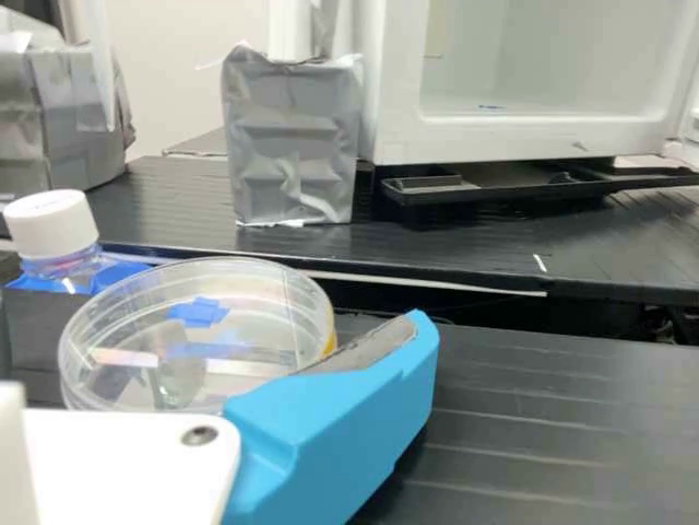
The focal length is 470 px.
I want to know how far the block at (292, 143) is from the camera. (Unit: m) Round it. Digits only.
0.34
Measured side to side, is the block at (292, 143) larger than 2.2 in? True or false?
true
